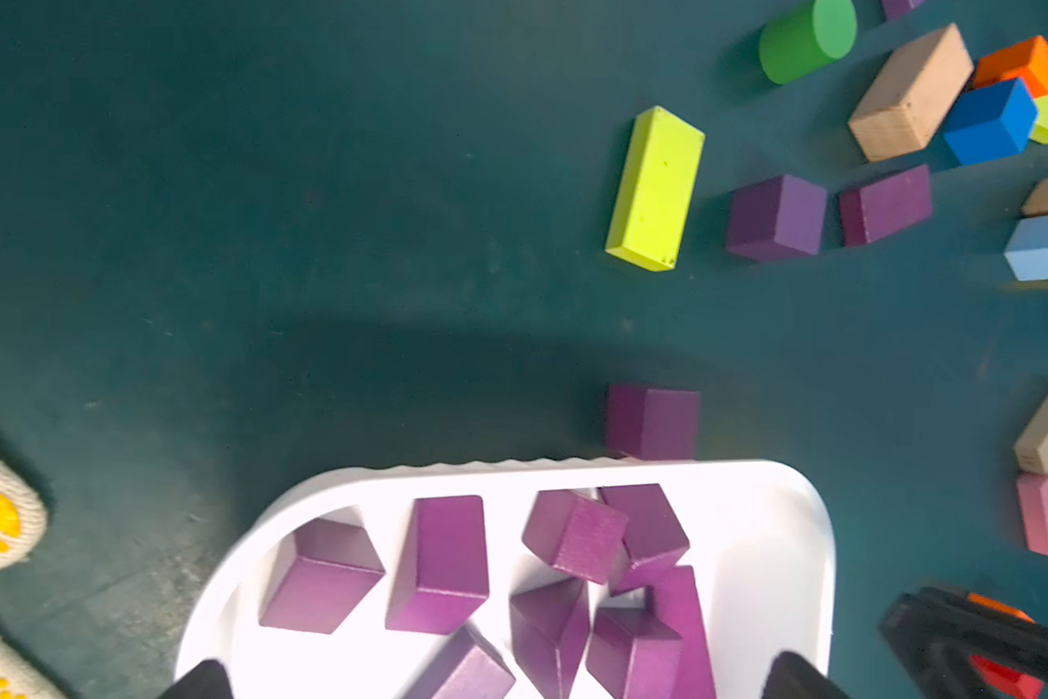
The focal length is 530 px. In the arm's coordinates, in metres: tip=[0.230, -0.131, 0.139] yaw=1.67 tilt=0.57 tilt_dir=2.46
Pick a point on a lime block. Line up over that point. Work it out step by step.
Lime block: at (654, 188)
Where the gripper would land: (362, 478)
Error right in the image ≈ 0.124 m
Error up in the image ≈ 0.111 m
Image right, in the arm's axes = (cos(yaw), sin(yaw)) = (cos(1.67), sin(1.67)) = (-0.099, 0.995)
Image up, in the arm's axes = (-sin(yaw), cos(yaw)) = (-0.995, -0.099)
Move = error right × image right + error up × image up = 0.124 × (-0.099, 0.995) + 0.111 × (-0.995, -0.099) = (-0.123, 0.112) m
Target = tip + move = (0.230, -0.131) + (-0.123, 0.112) = (0.107, -0.019) m
Distance to move = √((-0.123)² + 0.112²) = 0.166 m
Lined up before moving (within 0.02 m)? 0.166 ≥ 0.02, so no
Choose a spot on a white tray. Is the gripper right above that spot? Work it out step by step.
White tray: at (808, 509)
Where the gripper would land: (362, 478)
Error right in the image ≈ 0.166 m
Error up in the image ≈ -0.014 m
Image right, in the arm's axes = (cos(yaw), sin(yaw)) = (cos(1.67), sin(1.67)) = (-0.099, 0.995)
Image up, in the arm's axes = (-sin(yaw), cos(yaw)) = (-0.995, -0.099)
Move = error right × image right + error up × image up = 0.166 × (-0.099, 0.995) + (-0.014) × (-0.995, -0.099) = (-0.003, 0.167) m
Target = tip + move = (0.230, -0.131) + (-0.003, 0.167) = (0.227, 0.036) m
Distance to move = √((-0.003)² + 0.167²) = 0.167 m
Lined up (within 0.02 m)? 0.167 ≥ 0.02, so no
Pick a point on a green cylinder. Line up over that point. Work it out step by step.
Green cylinder: at (808, 35)
Where the gripper would land: (362, 478)
Error right in the image ≈ 0.198 m
Error up in the image ≈ 0.179 m
Image right, in the arm's axes = (cos(yaw), sin(yaw)) = (cos(1.67), sin(1.67)) = (-0.099, 0.995)
Image up, in the arm's axes = (-sin(yaw), cos(yaw)) = (-0.995, -0.099)
Move = error right × image right + error up × image up = 0.198 × (-0.099, 0.995) + 0.179 × (-0.995, -0.099) = (-0.198, 0.179) m
Target = tip + move = (0.230, -0.131) + (-0.198, 0.179) = (0.032, 0.048) m
Distance to move = √((-0.198)² + 0.179²) = 0.267 m
Lined up before moving (within 0.02 m)? 0.267 ≥ 0.02, so no
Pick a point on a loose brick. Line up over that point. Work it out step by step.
Loose brick: at (651, 421)
Where the gripper would land: (362, 478)
Error right in the image ≈ 0.115 m
Error up in the image ≈ 0.018 m
Image right, in the arm's axes = (cos(yaw), sin(yaw)) = (cos(1.67), sin(1.67)) = (-0.099, 0.995)
Image up, in the arm's axes = (-sin(yaw), cos(yaw)) = (-0.995, -0.099)
Move = error right × image right + error up × image up = 0.115 × (-0.099, 0.995) + 0.018 × (-0.995, -0.099) = (-0.029, 0.113) m
Target = tip + move = (0.230, -0.131) + (-0.029, 0.113) = (0.201, -0.018) m
Distance to move = √((-0.029)² + 0.113²) = 0.117 m
Lined up before moving (within 0.02 m)? 0.117 ≥ 0.02, so no
